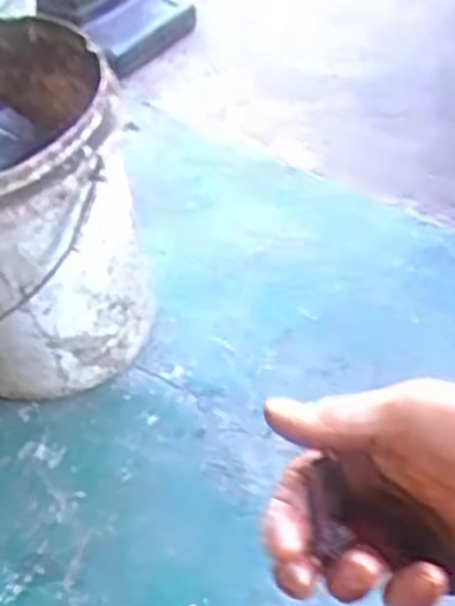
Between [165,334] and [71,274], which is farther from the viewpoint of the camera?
[165,334]

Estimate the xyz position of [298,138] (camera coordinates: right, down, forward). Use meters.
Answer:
(0.119, -0.262, 1.471)

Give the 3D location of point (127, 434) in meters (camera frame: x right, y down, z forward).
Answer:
(-0.111, 0.148, 0.959)

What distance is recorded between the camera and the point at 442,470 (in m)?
0.31

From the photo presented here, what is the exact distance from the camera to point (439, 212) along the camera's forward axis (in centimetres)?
134.3

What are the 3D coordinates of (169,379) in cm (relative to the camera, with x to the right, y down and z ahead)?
(-6.7, 9.2, 101.5)

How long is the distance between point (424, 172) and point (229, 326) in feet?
1.69

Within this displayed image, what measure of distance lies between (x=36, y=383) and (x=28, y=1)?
447mm

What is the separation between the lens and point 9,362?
3.137 ft

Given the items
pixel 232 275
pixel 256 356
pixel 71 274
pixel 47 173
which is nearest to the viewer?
pixel 47 173

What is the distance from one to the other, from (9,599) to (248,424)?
309 millimetres

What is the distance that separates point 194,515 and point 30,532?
0.17 metres

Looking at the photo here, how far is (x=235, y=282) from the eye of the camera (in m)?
1.09

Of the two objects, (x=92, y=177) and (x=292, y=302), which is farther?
(x=292, y=302)

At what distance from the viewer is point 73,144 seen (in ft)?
2.68

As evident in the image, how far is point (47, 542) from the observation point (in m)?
0.87

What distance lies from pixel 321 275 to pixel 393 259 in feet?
0.31

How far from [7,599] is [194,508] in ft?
0.67

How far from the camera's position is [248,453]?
92.1cm

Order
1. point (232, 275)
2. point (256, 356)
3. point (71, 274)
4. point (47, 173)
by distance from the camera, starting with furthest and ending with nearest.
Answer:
point (232, 275)
point (256, 356)
point (71, 274)
point (47, 173)

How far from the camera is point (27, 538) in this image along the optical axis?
0.87 metres

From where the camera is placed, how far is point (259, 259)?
111.5cm

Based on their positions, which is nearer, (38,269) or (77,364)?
(38,269)
